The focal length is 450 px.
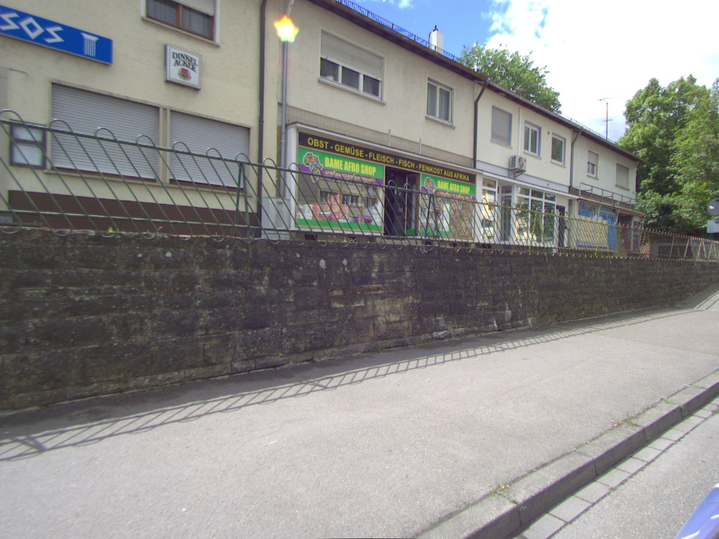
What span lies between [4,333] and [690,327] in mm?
11718

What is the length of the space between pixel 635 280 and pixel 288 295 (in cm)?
1170

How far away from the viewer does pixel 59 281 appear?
393 cm

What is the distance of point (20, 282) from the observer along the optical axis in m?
3.76

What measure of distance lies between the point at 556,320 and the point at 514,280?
5.63 feet

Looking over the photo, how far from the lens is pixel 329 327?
18.5 ft

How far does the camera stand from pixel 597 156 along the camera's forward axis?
2456 centimetres

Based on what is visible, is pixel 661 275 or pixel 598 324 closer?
pixel 598 324

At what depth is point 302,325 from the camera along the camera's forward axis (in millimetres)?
5465

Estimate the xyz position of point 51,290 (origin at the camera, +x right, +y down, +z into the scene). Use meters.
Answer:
(-2.62, 0.18, 3.89)

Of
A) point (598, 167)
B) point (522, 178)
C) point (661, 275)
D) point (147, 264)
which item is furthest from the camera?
point (598, 167)

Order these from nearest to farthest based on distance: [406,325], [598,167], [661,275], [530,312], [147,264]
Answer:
[147,264] → [406,325] → [530,312] → [661,275] → [598,167]

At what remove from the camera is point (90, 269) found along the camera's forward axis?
4118 millimetres

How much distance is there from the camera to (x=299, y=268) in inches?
217

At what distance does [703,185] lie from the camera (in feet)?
87.6

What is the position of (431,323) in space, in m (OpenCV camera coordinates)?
(1.12, 0.80, 6.90)

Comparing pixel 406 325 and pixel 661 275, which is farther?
pixel 661 275

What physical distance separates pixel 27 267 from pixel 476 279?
20.8 feet

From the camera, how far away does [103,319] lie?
13.5ft

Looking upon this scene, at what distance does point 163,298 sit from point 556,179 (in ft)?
67.9

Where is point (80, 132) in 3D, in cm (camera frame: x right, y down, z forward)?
(-255, -121, 415)

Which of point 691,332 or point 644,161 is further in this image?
point 644,161

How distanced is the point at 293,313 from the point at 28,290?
2.54m
